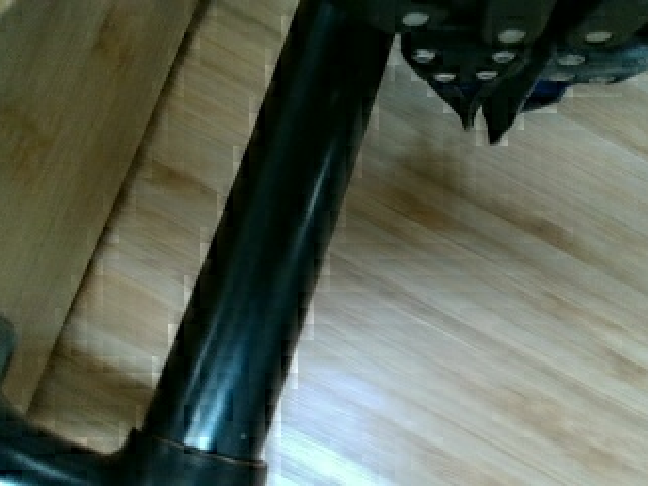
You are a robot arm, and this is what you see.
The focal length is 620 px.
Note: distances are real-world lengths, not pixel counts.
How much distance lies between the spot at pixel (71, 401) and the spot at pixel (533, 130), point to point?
165 millimeters
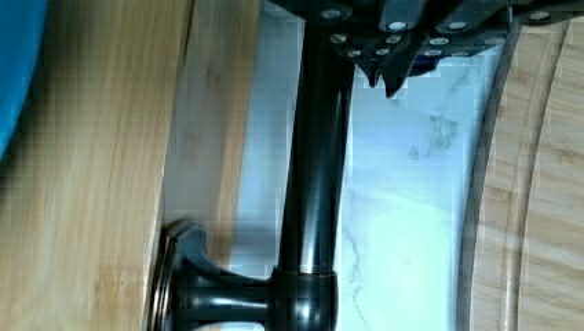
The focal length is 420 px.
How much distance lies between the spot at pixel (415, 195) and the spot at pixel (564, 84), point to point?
105 millimeters
